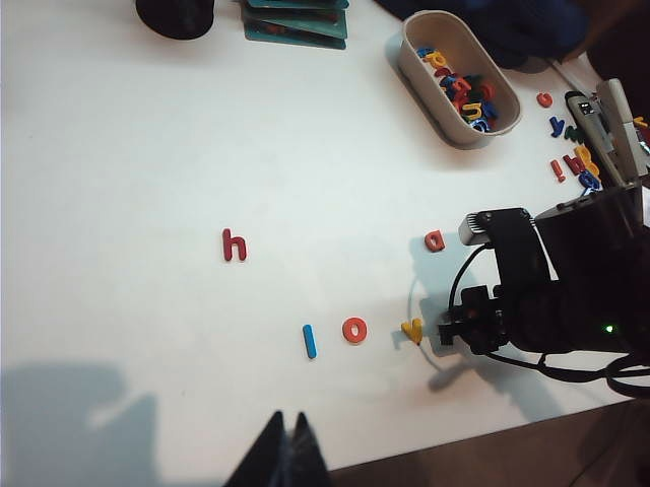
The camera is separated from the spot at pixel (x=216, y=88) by 51.3 centimetres.
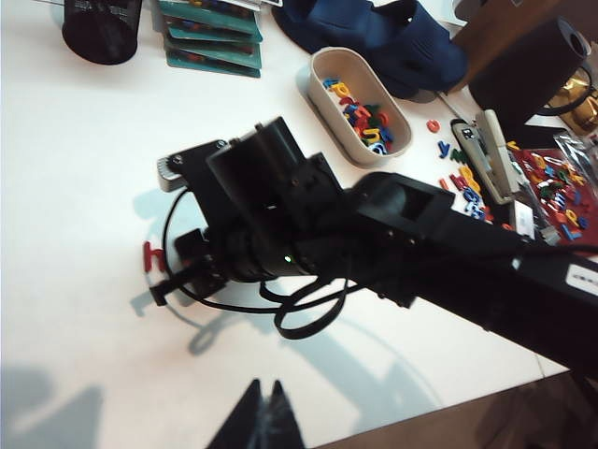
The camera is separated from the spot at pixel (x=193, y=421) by 39.9 centimetres.
